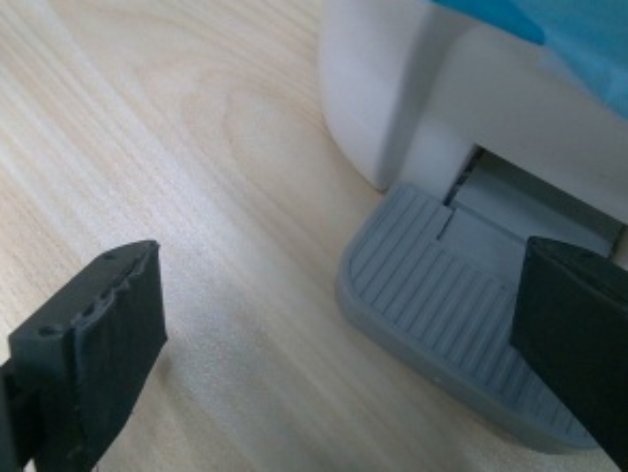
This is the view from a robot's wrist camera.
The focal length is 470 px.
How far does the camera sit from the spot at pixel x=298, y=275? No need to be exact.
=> ~121 mm
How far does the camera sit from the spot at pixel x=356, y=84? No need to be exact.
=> ~116 mm
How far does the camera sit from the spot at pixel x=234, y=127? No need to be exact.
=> ~145 mm
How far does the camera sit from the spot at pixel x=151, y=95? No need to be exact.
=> ~148 mm
